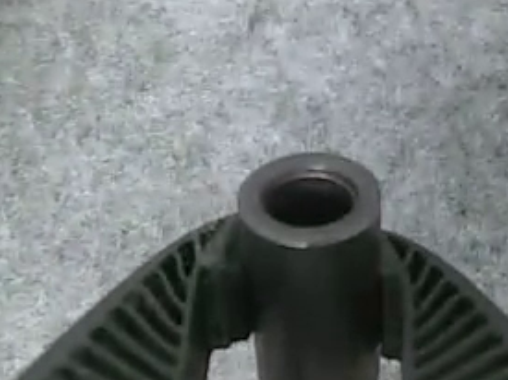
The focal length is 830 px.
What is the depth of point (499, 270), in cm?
22.1
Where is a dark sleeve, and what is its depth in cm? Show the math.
Location: (305, 312)
Endpoints: (247, 291), (381, 280)
Size in pixels = √((381 - 247)² + (291 - 280)²) = 134 px
Actual size ≈ 2.0 cm
Distance from the camera = focal length · actual size / size in pixels = 830 · 2.0 / 134 = 12.4 cm
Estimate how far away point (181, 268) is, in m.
0.117
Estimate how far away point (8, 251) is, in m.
0.231
